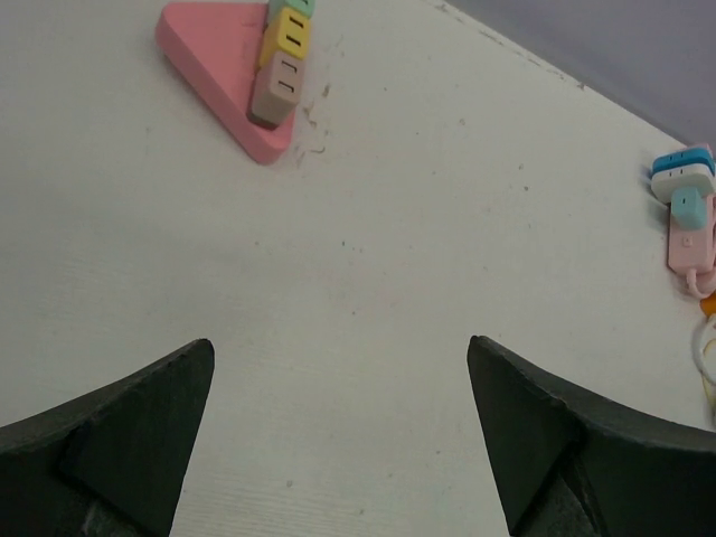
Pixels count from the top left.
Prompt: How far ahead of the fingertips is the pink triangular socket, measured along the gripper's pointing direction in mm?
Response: 279 millimeters

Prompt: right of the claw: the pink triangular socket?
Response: Nope

